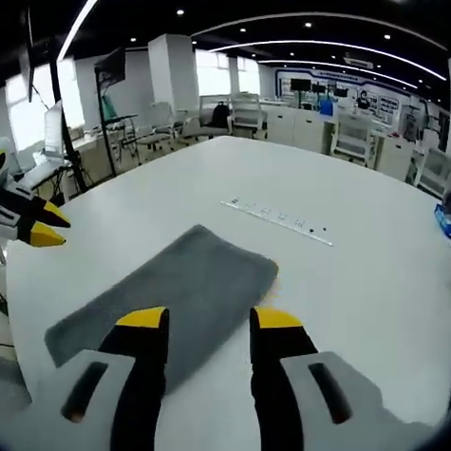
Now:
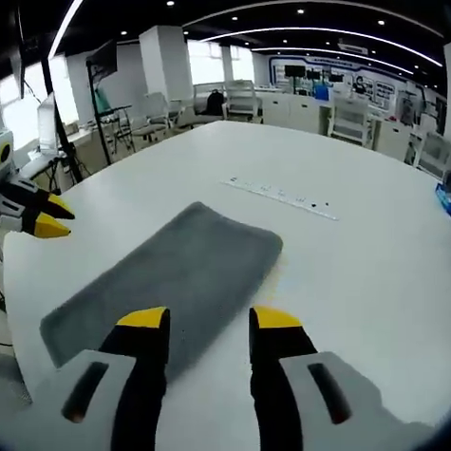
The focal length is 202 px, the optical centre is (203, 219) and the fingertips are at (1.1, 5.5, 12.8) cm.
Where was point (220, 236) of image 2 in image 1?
[220, 261]
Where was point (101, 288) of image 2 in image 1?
[105, 304]
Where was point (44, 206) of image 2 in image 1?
[39, 214]
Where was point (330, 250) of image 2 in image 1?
[325, 276]
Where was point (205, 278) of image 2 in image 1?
[205, 300]
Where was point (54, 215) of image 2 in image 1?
[50, 223]
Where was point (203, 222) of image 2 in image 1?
[204, 246]
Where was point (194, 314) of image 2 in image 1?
[192, 333]
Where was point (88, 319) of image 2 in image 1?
[92, 334]
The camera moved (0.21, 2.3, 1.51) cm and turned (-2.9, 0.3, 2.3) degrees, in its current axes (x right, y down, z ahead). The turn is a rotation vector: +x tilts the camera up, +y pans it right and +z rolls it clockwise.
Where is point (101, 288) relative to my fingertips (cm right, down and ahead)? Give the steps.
Same point in image 1: (105, 304)
Lens distortion: too large to triangulate
Estimated depth: about 27.1 cm
Right of the camera: about -15.9 cm
Down from the camera: about 10.6 cm
From the fingertips = (right, down, depth) - fingertips = (-15.9, 10.6, 27.1) - (1.1, 5.5, 12.8) = (-17.0, 5.1, 14.3) cm
Would the fingertips close on that exact spot? no
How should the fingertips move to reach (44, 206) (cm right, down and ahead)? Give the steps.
Same point in image 1: (39, 214)
Lens distortion: too large to triangulate
Estimated depth: about 21.7 cm
Right of the camera: about -22.4 cm
Down from the camera: about -1.9 cm
From the fingertips = (right, down, depth) - fingertips = (-22.4, -1.9, 21.7) - (1.1, 5.5, 12.8) = (-23.5, -7.4, 8.9) cm
Would the fingertips close on that exact spot? no
